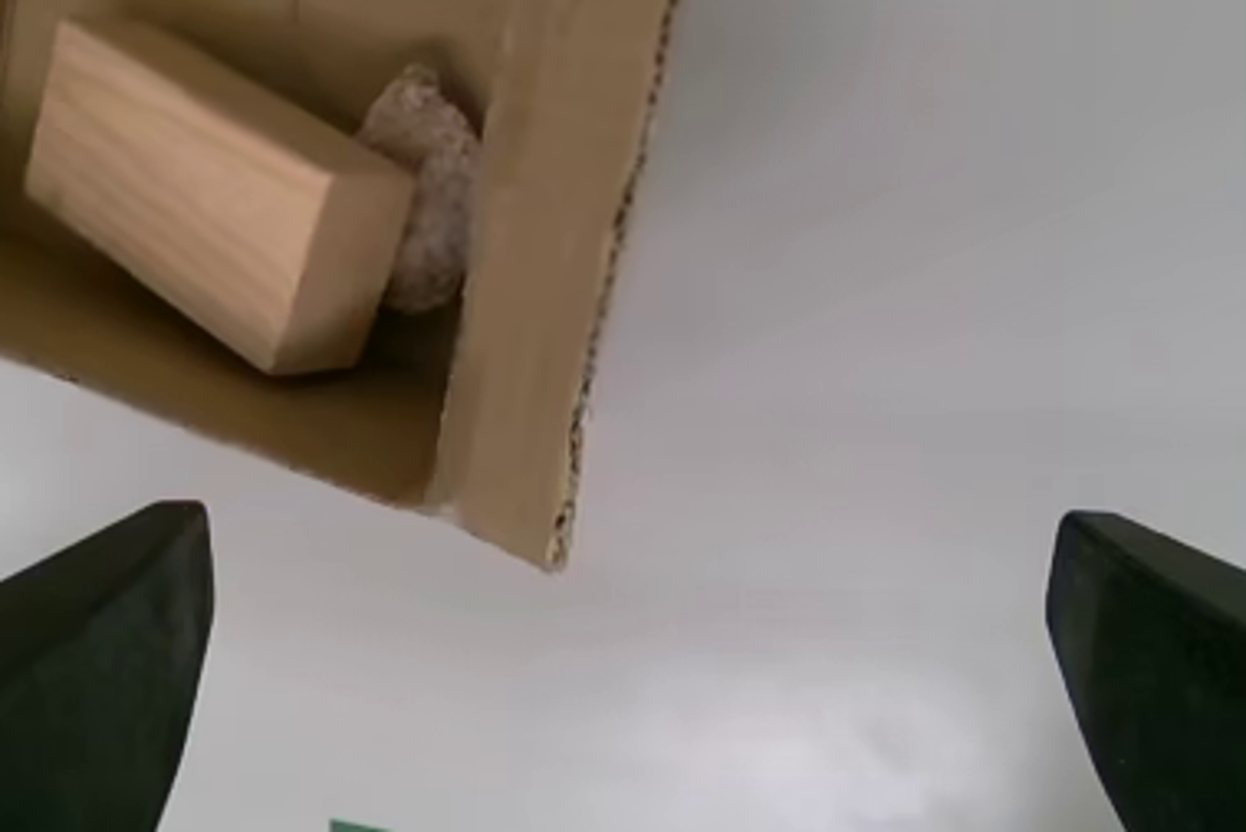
Prompt: Suppose someone exchanges the positions of the small rock at (425,185) and the wooden block at (212,192); where would the small rock at (425,185) sit relative to the wooden block at (212,192) in the photo, right or left?
(A) right (B) left
Response: B

Prompt: Suppose the small rock at (425,185) and a cup placed at the exact middle of the image trade positions. Which way does the cup travel, left or right?
(A) left (B) right
Response: A

